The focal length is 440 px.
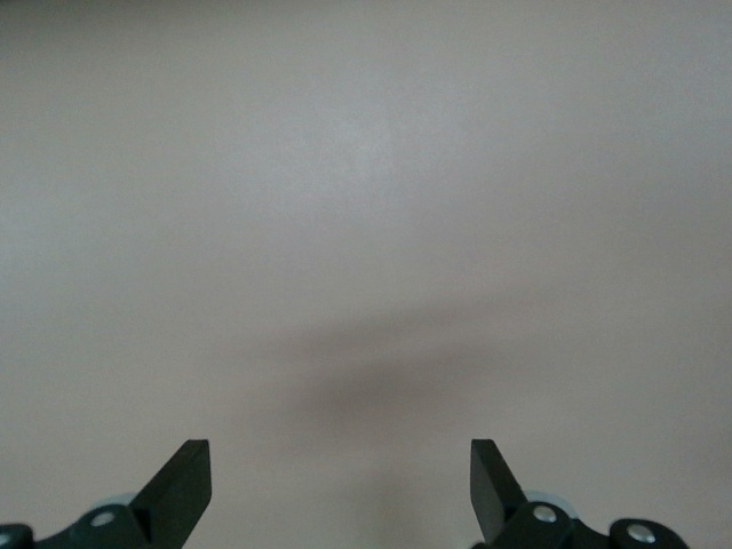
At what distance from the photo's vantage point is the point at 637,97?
0.55m

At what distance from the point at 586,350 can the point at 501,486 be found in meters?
0.55

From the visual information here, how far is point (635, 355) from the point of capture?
23.59 inches

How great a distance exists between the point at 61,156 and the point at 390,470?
0.61m

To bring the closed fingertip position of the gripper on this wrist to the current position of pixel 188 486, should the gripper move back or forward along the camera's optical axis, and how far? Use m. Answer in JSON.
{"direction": "back", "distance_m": 0.031}

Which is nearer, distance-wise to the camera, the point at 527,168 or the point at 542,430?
the point at 527,168

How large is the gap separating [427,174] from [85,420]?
58.7 cm

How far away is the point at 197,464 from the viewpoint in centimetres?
14.0

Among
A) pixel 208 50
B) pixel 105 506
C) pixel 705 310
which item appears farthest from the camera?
pixel 705 310

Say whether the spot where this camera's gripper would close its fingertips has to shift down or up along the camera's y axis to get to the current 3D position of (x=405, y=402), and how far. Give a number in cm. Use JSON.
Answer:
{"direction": "down", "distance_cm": 10.7}

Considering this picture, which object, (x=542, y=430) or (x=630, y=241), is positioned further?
(x=542, y=430)

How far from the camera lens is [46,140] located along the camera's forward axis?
0.57m

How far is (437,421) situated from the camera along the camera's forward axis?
24.27 inches

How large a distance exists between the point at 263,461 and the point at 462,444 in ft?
0.93

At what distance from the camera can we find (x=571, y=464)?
623 millimetres

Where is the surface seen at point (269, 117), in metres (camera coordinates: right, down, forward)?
(-0.127, -0.206, 0.561)

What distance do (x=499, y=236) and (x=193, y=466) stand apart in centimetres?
50.9

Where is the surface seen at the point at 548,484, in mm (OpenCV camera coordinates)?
(255, 293, 628)

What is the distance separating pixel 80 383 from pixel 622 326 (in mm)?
752

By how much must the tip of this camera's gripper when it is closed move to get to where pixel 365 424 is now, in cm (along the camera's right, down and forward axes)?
(0.5, 14.1, 45.5)

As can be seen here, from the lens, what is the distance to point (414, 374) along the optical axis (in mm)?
607

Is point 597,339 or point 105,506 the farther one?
point 597,339

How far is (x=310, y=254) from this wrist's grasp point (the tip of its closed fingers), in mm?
436

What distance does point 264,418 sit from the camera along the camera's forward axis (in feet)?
2.03

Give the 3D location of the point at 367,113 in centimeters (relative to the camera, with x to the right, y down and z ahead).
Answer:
(-0.2, -20.9, 55.9)

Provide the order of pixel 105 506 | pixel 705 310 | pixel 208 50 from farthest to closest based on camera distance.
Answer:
pixel 705 310, pixel 208 50, pixel 105 506

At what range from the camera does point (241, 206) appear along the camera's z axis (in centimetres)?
57.7
